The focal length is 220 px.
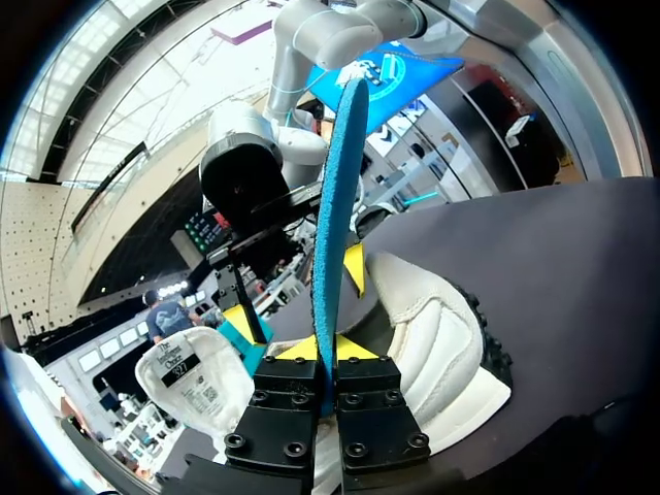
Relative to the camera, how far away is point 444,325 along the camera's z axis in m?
0.09

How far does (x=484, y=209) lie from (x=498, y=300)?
0.23m

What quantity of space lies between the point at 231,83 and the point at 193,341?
5624 mm

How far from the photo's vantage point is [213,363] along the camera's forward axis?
12.7cm

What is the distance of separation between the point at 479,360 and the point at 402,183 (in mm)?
2210

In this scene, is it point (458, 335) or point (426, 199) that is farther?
point (426, 199)

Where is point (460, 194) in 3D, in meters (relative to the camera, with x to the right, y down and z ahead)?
(1.195, -0.527, 1.659)

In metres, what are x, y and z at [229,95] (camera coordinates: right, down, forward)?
(-2.337, -3.737, 3.788)

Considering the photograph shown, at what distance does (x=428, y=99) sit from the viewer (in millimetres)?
1301

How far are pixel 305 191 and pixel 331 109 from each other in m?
1.36

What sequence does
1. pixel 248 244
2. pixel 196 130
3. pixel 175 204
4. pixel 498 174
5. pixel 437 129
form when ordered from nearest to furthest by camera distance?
pixel 248 244, pixel 498 174, pixel 437 129, pixel 196 130, pixel 175 204

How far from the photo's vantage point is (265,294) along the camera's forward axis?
2.94 m

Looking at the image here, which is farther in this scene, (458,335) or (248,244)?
(248,244)

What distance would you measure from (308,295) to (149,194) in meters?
5.57

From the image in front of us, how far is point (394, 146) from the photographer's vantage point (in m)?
3.79

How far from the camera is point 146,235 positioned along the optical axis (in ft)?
15.76

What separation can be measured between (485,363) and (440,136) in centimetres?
331.3

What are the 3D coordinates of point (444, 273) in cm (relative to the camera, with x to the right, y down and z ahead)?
(16.0, 2.9, 26.8)

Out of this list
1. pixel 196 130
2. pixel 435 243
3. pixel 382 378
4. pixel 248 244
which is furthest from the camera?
pixel 196 130

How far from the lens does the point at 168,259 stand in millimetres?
5319

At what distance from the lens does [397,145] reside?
12.039 ft

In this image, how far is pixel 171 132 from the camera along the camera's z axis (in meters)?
3.67
